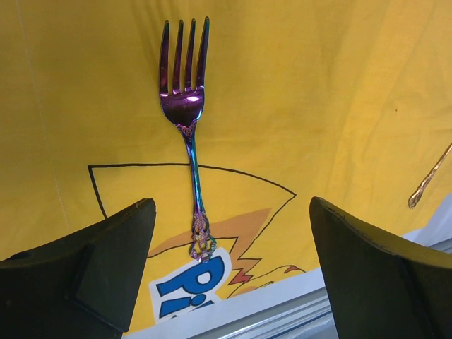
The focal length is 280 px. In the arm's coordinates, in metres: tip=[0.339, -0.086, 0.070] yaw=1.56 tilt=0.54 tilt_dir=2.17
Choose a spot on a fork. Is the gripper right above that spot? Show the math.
Fork: pixel (191, 127)
Going straight down, the gripper lands at: (198, 162)
Gap right in the image ≈ -0.003 m
Gap up in the image ≈ 0.026 m
Image right, in the arm's axes = (cos(yaw), sin(yaw)) = (cos(1.56), sin(1.56)) = (0.011, 1.000)
Image up, in the arm's axes = (-sin(yaw), cos(yaw)) = (-1.000, 0.011)
Move = gap right * image right + gap up * image up = -0.003 * (0.011, 1.000) + 0.026 * (-1.000, 0.011) = (-0.026, -0.003) m
Goal = tip + move = (0.339, -0.086) + (-0.026, -0.003) = (0.313, -0.089) m
Length of the move = sqrt((-0.026)^2 + (-0.003)^2) = 0.026 m
Lined up (within 0.02 m)? 0.026 >= 0.02, so no
